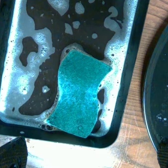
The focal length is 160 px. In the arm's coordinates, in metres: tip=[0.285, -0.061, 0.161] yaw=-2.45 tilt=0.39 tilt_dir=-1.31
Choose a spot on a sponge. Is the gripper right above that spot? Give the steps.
Sponge: at (79, 93)
Going straight down, the gripper lands at: (76, 102)
Error right in the image ~ 0.005 m
Error up in the image ~ 0.013 m
Image right, in the arm's axes = (cos(yaw), sin(yaw)) = (cos(-2.45), sin(-2.45)) = (-0.770, -0.638)
Image up, in the arm's axes = (-sin(yaw), cos(yaw)) = (0.638, -0.770)
Move = error right * image right + error up * image up = 0.005 * (-0.770, -0.638) + 0.013 * (0.638, -0.770) = (0.004, -0.013) m
New position = tip + move = (0.285, -0.061) + (0.004, -0.013) = (0.289, -0.074) m
Distance to move = sqrt(0.004**2 + (-0.013)**2) = 0.014 m
Lined up (within 0.02 m)? 0.014 < 0.02, so yes
